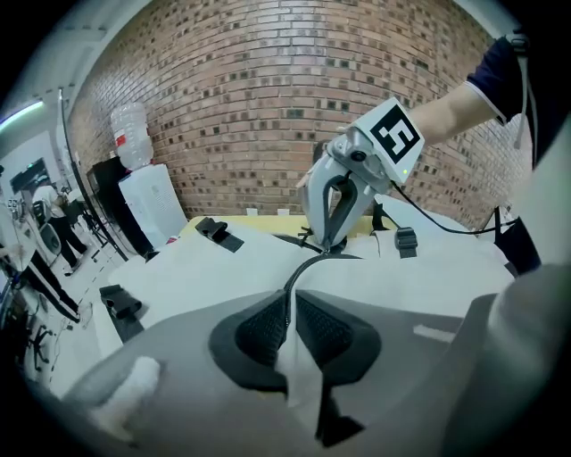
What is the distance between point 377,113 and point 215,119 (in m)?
0.93

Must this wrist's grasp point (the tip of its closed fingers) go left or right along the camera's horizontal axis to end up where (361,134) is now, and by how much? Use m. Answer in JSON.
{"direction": "right", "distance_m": 0.071}

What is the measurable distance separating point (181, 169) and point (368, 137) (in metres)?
1.22

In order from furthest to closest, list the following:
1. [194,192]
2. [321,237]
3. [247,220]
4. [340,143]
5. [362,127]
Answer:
[194,192] > [247,220] > [321,237] > [340,143] > [362,127]

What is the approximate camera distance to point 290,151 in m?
0.75

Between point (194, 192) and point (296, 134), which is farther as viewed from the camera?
point (194, 192)

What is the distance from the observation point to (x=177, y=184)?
0.94 metres

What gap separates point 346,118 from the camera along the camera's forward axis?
0.59 m

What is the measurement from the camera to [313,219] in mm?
160

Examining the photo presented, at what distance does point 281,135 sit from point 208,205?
0.81m

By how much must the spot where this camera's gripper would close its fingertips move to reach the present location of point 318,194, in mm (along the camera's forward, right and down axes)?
(44, 29, -90)

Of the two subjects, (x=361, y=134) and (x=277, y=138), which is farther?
(x=277, y=138)

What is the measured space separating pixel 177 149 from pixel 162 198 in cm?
38.0

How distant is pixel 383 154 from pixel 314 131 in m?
0.70

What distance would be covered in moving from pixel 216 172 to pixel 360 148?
0.99 m

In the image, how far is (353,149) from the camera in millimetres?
121

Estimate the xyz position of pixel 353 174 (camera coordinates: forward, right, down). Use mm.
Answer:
(152, 83, -63)

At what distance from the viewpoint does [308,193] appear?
0.504 ft

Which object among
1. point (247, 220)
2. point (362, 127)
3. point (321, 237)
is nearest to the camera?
point (362, 127)

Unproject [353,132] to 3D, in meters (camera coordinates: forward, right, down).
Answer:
(0.119, 0.071, -0.099)

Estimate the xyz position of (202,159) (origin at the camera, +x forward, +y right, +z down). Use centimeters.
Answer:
(80.4, -59.9, -46.2)

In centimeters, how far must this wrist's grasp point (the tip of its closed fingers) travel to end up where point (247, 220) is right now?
28.8

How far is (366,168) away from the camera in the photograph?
5.46 inches

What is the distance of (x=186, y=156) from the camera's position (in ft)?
2.60

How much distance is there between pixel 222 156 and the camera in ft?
2.60
